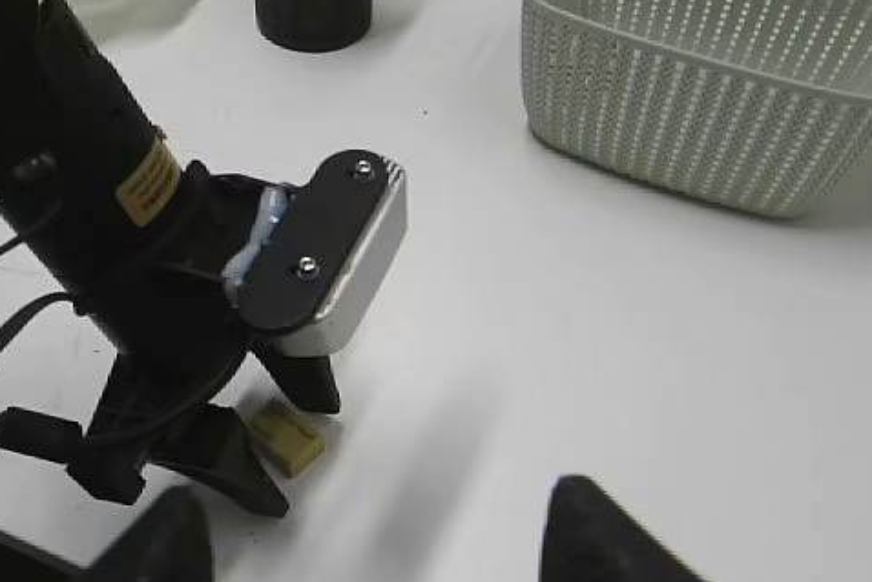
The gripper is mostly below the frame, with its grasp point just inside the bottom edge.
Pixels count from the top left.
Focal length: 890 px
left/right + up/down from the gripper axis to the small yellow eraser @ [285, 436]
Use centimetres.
Move 3.6 cm to the left and 11.2 cm down.

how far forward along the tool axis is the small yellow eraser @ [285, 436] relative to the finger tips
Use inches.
About 9.3 in along the axis.

